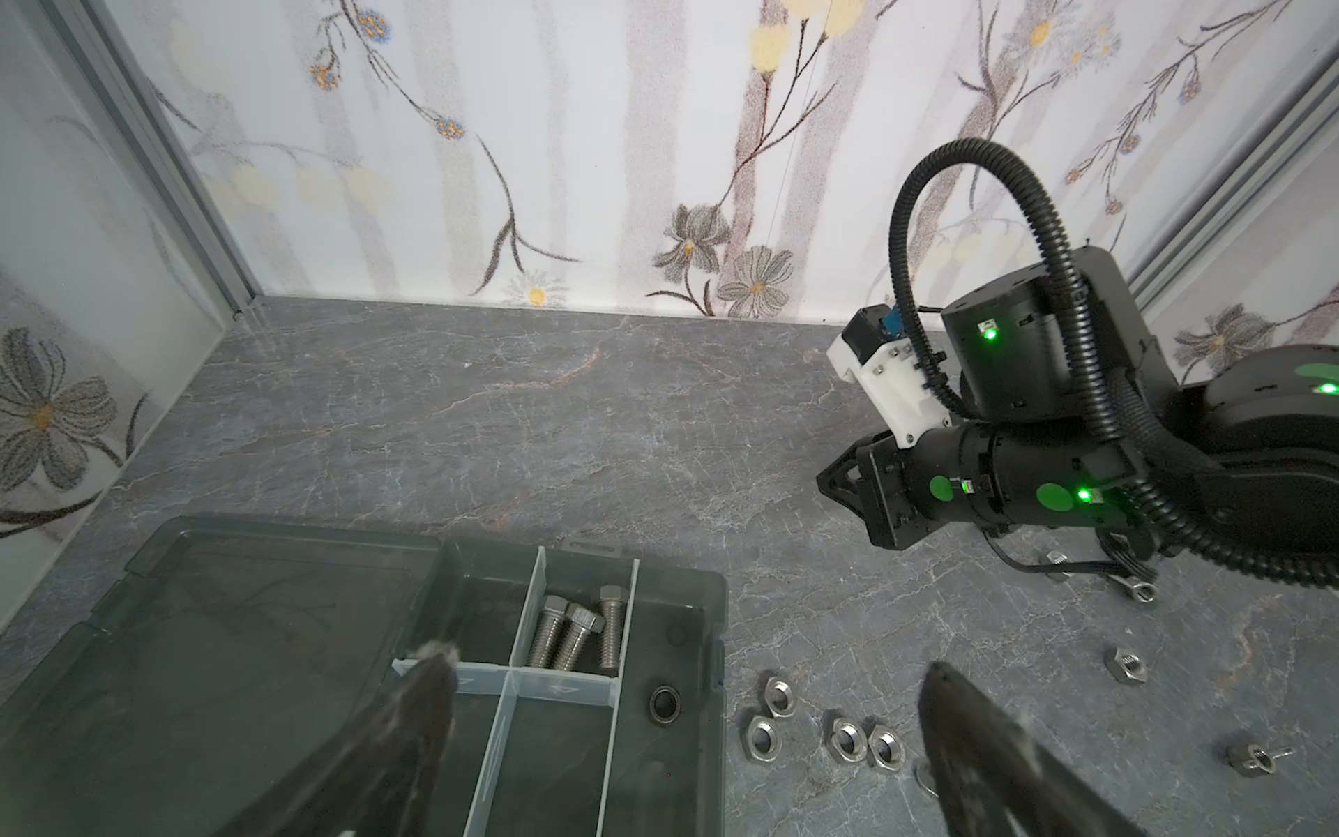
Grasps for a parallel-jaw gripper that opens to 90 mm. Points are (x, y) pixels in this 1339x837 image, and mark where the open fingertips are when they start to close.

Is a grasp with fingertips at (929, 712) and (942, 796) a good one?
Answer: No

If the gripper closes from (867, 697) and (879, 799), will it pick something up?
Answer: Yes

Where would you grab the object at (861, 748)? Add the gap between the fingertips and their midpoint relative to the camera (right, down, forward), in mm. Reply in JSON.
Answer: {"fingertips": [[858, 707], [873, 790]], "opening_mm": 44, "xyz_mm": [123, 213, 319]}

